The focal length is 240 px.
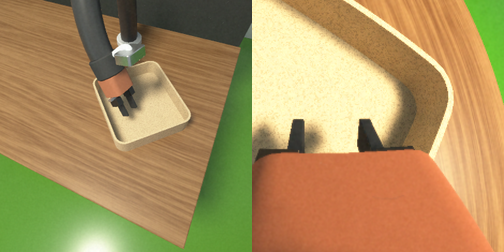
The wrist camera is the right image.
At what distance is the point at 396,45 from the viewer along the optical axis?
0.565 feet

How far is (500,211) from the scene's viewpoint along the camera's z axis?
0.827 ft

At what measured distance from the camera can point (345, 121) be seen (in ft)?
0.599

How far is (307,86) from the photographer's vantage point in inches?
6.82

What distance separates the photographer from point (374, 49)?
187 millimetres

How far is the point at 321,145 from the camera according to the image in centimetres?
17.1

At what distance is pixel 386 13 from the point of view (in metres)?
0.224
